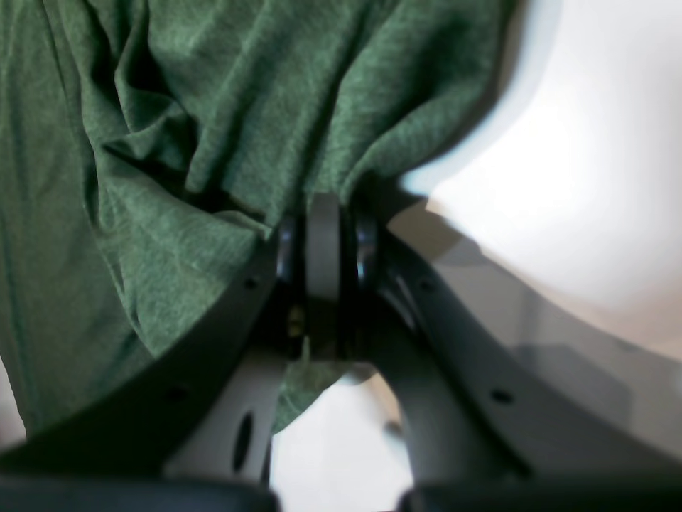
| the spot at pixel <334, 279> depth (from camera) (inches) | 4 |
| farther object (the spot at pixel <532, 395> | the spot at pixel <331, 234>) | spot at pixel <331, 234> |
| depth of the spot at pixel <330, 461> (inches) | 6 |
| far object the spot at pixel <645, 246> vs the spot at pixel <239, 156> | spot at pixel <239, 156> |
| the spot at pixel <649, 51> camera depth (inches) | 3 |
